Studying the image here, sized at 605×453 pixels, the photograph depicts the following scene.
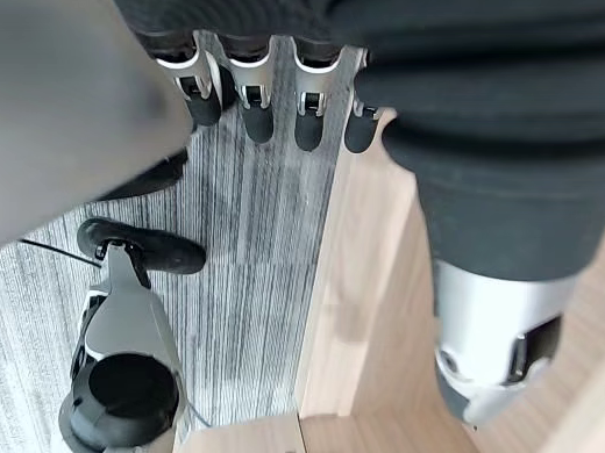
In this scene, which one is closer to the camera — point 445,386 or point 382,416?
point 445,386

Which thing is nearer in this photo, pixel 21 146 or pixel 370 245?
pixel 21 146

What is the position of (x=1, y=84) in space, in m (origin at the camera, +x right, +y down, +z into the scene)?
(-0.113, -0.053, 0.131)

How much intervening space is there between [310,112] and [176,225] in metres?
0.452

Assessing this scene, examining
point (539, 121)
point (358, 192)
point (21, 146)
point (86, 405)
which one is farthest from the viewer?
point (358, 192)

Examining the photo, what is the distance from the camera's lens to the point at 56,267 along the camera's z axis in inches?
21.63

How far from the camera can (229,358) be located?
2.320ft

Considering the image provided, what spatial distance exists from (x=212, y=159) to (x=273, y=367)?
449mm

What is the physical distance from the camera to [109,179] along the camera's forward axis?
188 millimetres

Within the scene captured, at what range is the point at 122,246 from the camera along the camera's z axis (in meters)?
0.518

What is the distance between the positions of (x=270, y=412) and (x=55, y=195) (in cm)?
77.6

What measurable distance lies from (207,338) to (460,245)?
68.1 centimetres

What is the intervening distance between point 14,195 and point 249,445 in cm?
69.5

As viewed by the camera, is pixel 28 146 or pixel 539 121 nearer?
pixel 539 121

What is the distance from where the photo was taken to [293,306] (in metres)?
0.681

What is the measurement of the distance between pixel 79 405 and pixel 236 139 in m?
0.375

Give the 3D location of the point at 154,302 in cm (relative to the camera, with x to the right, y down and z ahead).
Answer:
(-17.3, 8.9, 41.3)

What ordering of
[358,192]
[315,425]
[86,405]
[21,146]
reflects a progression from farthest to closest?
1. [315,425]
2. [358,192]
3. [86,405]
4. [21,146]

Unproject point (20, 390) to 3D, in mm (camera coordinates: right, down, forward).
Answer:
(-513, 300, 631)

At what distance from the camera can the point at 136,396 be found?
29.2 cm

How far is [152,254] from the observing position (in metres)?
0.550

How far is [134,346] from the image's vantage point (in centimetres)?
33.4

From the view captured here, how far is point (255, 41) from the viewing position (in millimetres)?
127
